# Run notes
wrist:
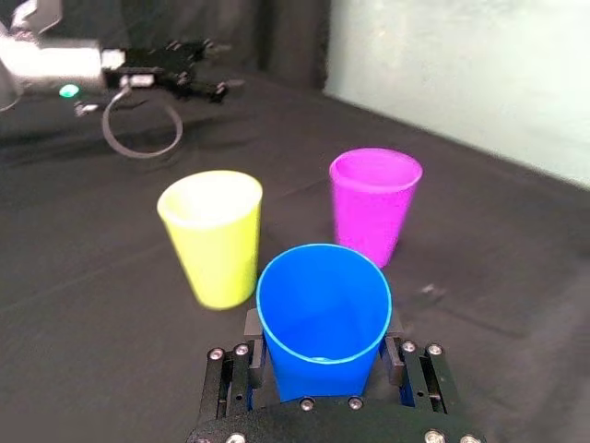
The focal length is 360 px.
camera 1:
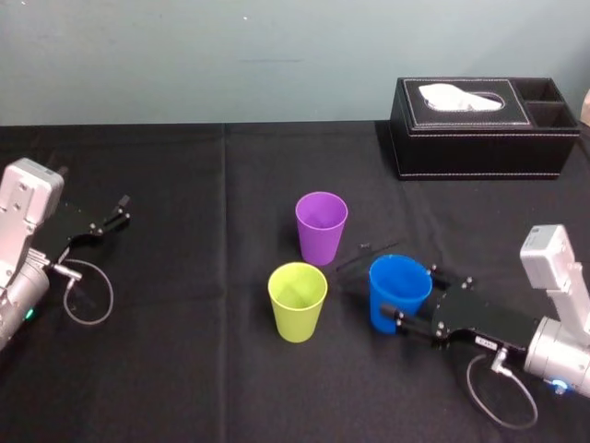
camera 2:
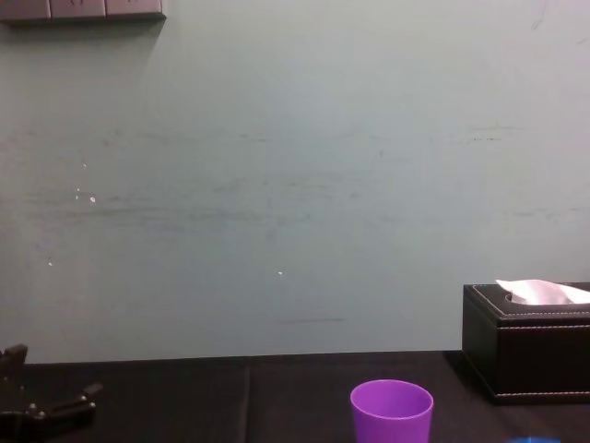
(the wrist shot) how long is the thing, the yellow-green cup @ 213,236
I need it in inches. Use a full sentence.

Measured end to end, the yellow-green cup @ 213,236 is approximately 3.7in.

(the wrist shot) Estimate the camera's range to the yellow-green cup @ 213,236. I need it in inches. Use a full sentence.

Along the camera's viewing axis, the yellow-green cup @ 213,236 is 8.3in out.

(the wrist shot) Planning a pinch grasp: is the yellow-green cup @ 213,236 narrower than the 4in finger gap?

yes

